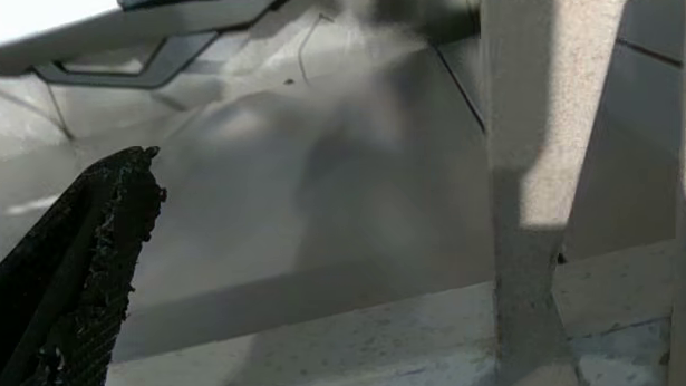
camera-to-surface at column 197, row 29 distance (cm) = 75
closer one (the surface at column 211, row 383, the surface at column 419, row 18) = surface at column 211, row 383
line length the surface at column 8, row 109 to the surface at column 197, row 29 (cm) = 40
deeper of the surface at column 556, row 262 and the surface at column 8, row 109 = surface at column 8, row 109
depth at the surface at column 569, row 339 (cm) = 19
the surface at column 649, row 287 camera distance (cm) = 18
